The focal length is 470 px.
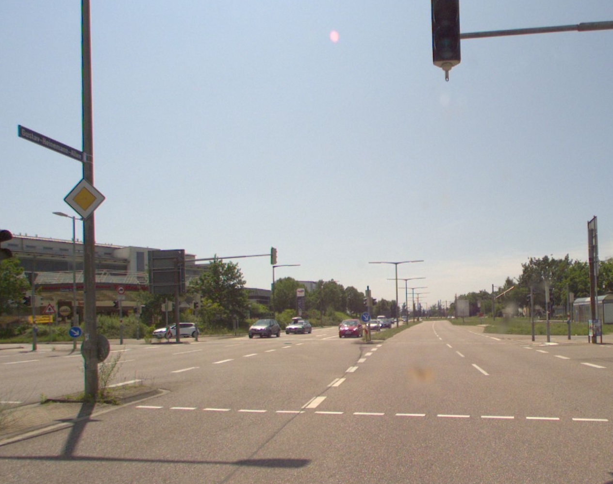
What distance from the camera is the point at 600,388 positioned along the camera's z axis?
330 inches

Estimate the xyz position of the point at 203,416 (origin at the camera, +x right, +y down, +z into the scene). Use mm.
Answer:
(-1609, 2821, 7900)

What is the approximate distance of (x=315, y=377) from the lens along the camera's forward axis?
12.5 m

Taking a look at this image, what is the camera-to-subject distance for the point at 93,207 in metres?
10.6

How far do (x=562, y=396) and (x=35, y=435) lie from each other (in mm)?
8363

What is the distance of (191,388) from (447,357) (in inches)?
381

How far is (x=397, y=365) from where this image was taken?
14.5 meters

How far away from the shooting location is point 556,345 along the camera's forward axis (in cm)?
2186

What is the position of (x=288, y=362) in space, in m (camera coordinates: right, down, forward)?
(-0.55, 4.29, 17.03)

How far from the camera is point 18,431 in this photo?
7.41 metres

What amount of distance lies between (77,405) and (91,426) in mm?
2067

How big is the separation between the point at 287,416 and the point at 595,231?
21.8m

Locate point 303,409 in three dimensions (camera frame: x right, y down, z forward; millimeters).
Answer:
(-26, 2834, 7993)

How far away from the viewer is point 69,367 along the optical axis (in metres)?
17.7

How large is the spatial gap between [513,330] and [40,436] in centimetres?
4054

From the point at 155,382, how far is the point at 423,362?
8.27 m

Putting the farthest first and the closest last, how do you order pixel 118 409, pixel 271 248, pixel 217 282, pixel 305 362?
pixel 217 282
pixel 271 248
pixel 305 362
pixel 118 409

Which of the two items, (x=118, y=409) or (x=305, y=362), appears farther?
(x=305, y=362)

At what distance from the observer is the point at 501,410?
22.2 feet

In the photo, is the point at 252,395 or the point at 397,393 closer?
the point at 397,393

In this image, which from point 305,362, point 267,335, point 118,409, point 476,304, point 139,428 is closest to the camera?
point 139,428

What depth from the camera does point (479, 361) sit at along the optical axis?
49.0ft

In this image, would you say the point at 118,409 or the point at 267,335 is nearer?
the point at 118,409
